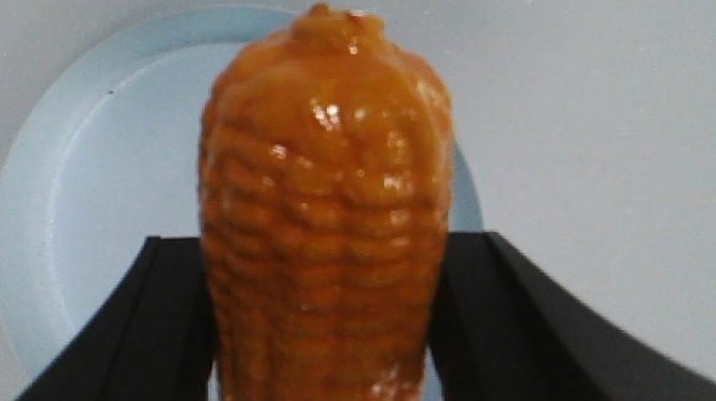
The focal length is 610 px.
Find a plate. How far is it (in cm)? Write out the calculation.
Location: (99, 176)
Endpoints: (26, 368), (182, 13)
Apparent size = sqrt((182 - 26)^2 + (368 - 13)^2) = 388 px
Real size: about 15.2 cm
Depth = focal length * real size / apparent size = 610 * 15.2 / 388 = 23.9 cm
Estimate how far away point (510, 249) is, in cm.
10.3
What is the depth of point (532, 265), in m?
0.097
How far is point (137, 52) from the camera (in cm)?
24.7
